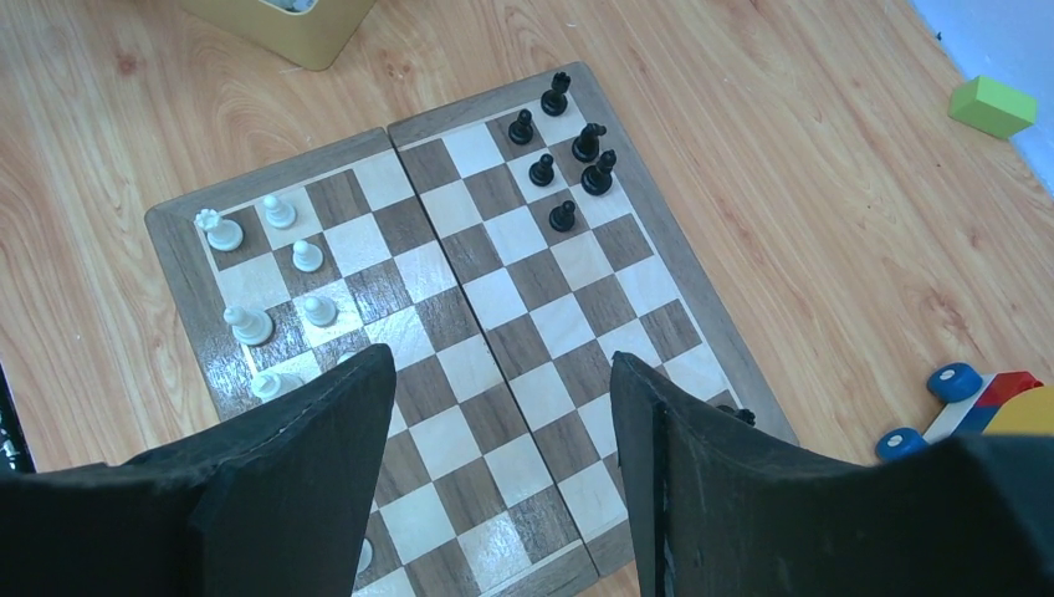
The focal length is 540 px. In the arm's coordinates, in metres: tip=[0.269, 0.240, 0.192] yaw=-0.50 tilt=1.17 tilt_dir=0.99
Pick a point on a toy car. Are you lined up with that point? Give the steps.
Toy car: at (1001, 403)
Where the gripper would land if lowered vertically: (466, 406)
Gap right in the image ≈ 0.319 m
Gap up in the image ≈ 0.001 m
Image right, in the arm's axes = (cos(yaw), sin(yaw)) = (cos(-0.50), sin(-0.50)) = (0.878, -0.479)
Image up, in the arm's axes = (-sin(yaw), cos(yaw)) = (0.479, 0.878)
Move = gap right * image right + gap up * image up = 0.319 * (0.878, -0.479) + 0.001 * (0.479, 0.878) = (0.281, -0.152) m
Target = tip + move = (0.269, 0.240) + (0.281, -0.152) = (0.550, 0.088) m
Length of the move = sqrt(0.281^2 + (-0.152)^2) = 0.319 m
Lined up (within 0.02 m)? 0.319 >= 0.02, so no
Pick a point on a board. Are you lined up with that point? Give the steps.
Board: at (502, 304)
Where the gripper would land if lowered vertically: (466, 406)
Gap right in the image ≈ 0.019 m
Gap up in the image ≈ 0.058 m
Image right, in the arm's axes = (cos(yaw), sin(yaw)) = (cos(-0.50), sin(-0.50)) = (0.878, -0.479)
Image up, in the arm's axes = (-sin(yaw), cos(yaw)) = (0.479, 0.878)
Move = gap right * image right + gap up * image up = 0.019 * (0.878, -0.479) + 0.058 * (0.479, 0.878) = (0.044, 0.042) m
Target = tip + move = (0.269, 0.240) + (0.044, 0.042) = (0.313, 0.282) m
Length of the move = sqrt(0.044^2 + 0.042^2) = 0.061 m
Lined up (within 0.02 m)? 0.061 >= 0.02, so no
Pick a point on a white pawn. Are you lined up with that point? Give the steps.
White pawn: at (225, 235)
Where the gripper would land if lowered vertically: (466, 406)
Gap right in the image ≈ -0.135 m
Gap up in the image ≈ 0.090 m
Image right, in the arm's axes = (cos(yaw), sin(yaw)) = (cos(-0.50), sin(-0.50)) = (0.878, -0.479)
Image up, in the arm's axes = (-sin(yaw), cos(yaw)) = (0.479, 0.878)
Move = gap right * image right + gap up * image up = -0.135 * (0.878, -0.479) + 0.090 * (0.479, 0.878) = (-0.075, 0.144) m
Target = tip + move = (0.269, 0.240) + (-0.075, 0.144) = (0.194, 0.384) m
Length of the move = sqrt((-0.075)^2 + 0.144^2) = 0.162 m
Lined up (within 0.02 m)? 0.162 >= 0.02, so no
